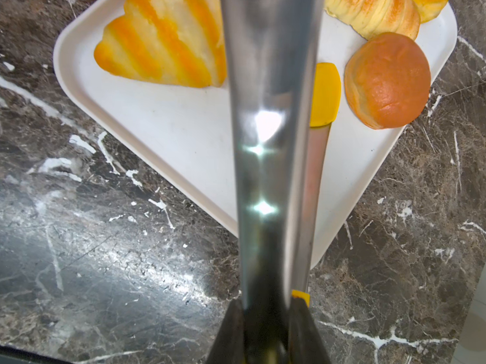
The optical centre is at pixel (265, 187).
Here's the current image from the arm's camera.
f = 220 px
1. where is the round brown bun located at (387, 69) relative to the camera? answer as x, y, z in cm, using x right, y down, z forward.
[11.8, -10.7, 21.6]
